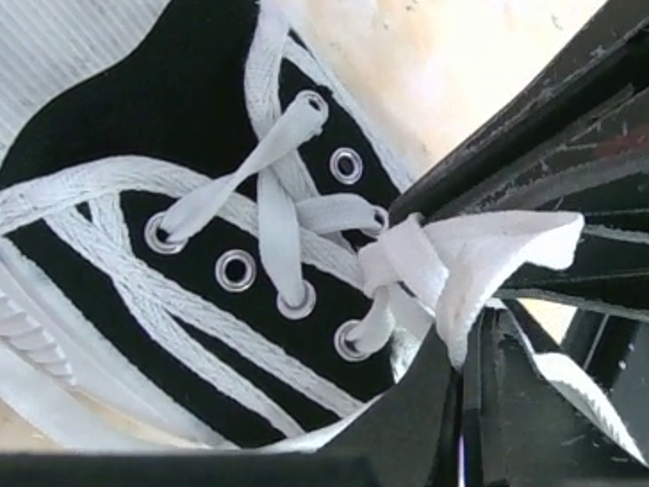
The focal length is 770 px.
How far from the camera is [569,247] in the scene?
0.131 metres

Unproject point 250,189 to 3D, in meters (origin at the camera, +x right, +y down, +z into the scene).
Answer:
(-0.015, -0.012, 0.175)

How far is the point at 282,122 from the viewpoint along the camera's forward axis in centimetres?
17.1

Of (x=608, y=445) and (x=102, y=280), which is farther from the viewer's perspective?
(x=102, y=280)

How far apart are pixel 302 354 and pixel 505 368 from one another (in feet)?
0.225

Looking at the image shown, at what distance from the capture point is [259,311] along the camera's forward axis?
17.0 cm

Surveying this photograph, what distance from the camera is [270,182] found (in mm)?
173

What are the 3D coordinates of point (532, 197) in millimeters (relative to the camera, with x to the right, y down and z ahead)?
(36, -8, 131)

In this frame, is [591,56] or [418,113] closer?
[591,56]

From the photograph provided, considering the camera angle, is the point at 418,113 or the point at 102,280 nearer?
the point at 102,280

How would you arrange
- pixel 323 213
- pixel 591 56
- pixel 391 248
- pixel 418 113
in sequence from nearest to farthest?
1. pixel 591 56
2. pixel 391 248
3. pixel 323 213
4. pixel 418 113

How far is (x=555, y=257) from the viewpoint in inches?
5.18

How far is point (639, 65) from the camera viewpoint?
121 millimetres

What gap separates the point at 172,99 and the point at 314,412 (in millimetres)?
74

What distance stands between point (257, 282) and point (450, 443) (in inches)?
3.54

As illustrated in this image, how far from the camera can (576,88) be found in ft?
0.420

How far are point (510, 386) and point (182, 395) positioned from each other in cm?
9.3

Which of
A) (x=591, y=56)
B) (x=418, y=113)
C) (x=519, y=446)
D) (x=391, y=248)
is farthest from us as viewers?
(x=418, y=113)

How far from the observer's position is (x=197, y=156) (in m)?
0.171

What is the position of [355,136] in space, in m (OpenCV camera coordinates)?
(0.008, -0.025, 0.185)

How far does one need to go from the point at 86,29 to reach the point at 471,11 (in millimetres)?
161

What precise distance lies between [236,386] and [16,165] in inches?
2.41

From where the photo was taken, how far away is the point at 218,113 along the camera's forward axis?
0.173 m
